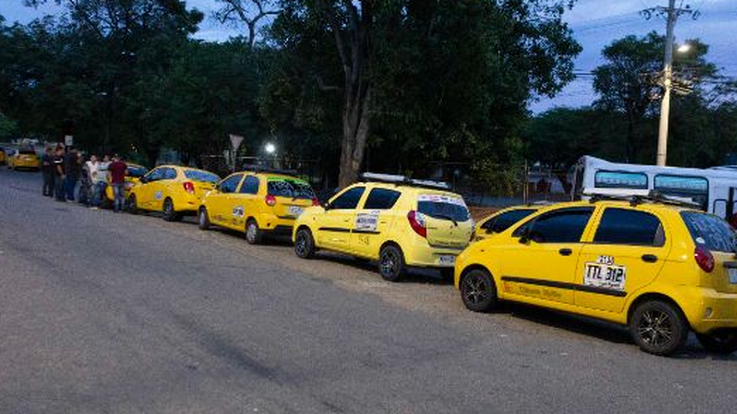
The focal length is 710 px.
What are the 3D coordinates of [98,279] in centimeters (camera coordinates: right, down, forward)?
(-363, 97, 938)

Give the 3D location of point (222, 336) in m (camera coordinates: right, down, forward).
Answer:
(-1.43, 1.27, 6.89)

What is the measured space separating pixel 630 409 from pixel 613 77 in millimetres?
50258

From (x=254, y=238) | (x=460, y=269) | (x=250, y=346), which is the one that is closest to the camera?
(x=250, y=346)

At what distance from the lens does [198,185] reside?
18675 mm

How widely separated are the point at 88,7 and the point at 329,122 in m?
25.2

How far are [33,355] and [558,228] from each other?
6.05 meters

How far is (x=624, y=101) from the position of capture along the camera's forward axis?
174 feet

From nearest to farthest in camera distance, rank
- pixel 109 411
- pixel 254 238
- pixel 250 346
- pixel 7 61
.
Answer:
1. pixel 109 411
2. pixel 250 346
3. pixel 254 238
4. pixel 7 61

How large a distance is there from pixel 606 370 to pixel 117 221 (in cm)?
1356

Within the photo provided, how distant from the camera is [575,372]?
6.76 m

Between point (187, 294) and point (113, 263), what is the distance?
2500mm

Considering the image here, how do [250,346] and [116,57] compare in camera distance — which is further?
[116,57]

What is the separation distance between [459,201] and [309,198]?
172 inches

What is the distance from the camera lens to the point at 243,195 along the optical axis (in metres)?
15.7

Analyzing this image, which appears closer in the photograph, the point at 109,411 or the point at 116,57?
the point at 109,411

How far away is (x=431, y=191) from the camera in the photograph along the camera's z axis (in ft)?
39.6

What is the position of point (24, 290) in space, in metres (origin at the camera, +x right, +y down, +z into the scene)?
(-4.13, 1.00, 8.36)

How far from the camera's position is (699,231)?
7.85 m

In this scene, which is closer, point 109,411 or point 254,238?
point 109,411

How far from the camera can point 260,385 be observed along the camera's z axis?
5.49m

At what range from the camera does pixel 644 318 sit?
7.93 meters

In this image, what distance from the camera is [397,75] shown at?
2112 cm
